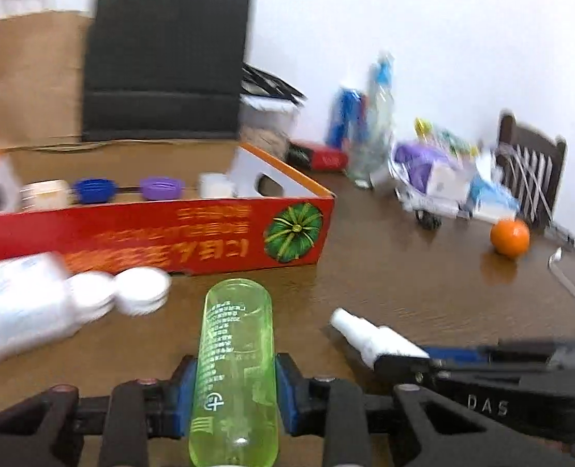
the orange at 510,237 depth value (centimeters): 51.0
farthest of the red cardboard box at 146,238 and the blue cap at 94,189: blue cap
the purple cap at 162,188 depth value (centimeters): 44.7
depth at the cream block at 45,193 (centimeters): 35.1
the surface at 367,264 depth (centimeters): 40.4
